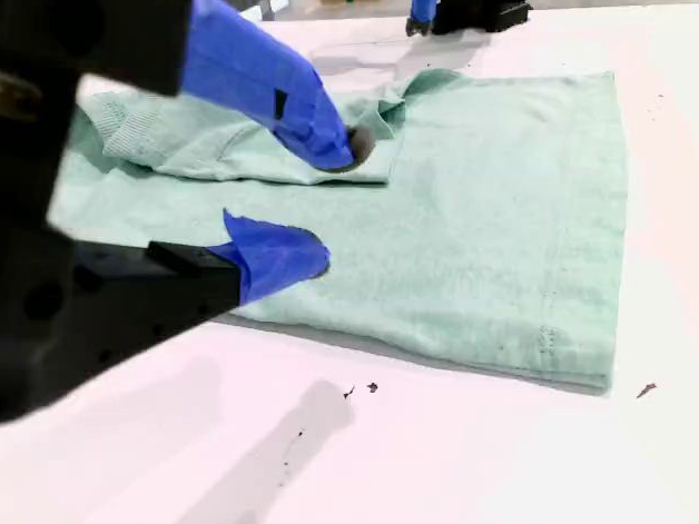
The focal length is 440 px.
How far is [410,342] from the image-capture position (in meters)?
0.21

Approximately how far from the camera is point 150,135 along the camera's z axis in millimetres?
364

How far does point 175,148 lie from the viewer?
1.192ft

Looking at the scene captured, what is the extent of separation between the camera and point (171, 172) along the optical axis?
1.147 feet

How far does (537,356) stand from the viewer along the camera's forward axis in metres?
0.19

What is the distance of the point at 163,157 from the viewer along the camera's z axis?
1.177 feet

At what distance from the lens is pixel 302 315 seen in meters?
0.22
